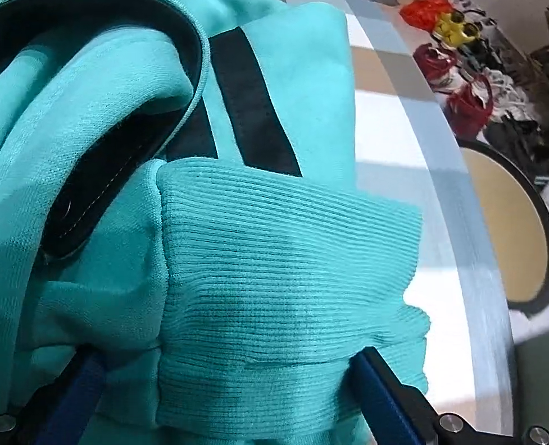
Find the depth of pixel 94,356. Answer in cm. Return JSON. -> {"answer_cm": 8.5}
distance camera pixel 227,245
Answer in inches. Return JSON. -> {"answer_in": 3.5}
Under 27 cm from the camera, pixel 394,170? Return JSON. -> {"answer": true}
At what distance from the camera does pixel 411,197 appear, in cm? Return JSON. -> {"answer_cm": 17.0}
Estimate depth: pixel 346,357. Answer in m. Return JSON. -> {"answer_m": 0.100}
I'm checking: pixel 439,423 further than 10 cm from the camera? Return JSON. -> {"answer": false}
